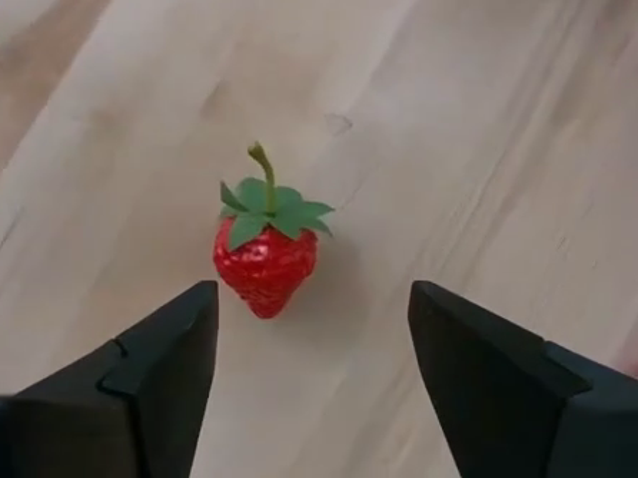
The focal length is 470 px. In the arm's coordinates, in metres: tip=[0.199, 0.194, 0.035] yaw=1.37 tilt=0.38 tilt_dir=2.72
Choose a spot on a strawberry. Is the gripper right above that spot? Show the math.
Strawberry: at (265, 255)
Going straight down, the gripper lands at: (305, 289)
Offset right in the picture ≈ -0.012 m
Offset up in the picture ≈ 0.011 m
Picture right, in the arm's axes = (cos(yaw), sin(yaw)) = (cos(1.37), sin(1.37)) = (0.199, 0.980)
Picture up, in the arm's axes = (-sin(yaw), cos(yaw)) = (-0.980, 0.199)
Move = offset right · picture right + offset up · picture up = -0.012 · (0.199, 0.980) + 0.011 · (-0.980, 0.199) = (-0.013, -0.010) m
New position = tip + move = (0.199, 0.194) + (-0.013, -0.010) = (0.186, 0.184) m
Distance to move = √((-0.013)² + (-0.010)²) = 0.016 m
Lined up (within 0.02 m)? 0.016 < 0.02, so yes
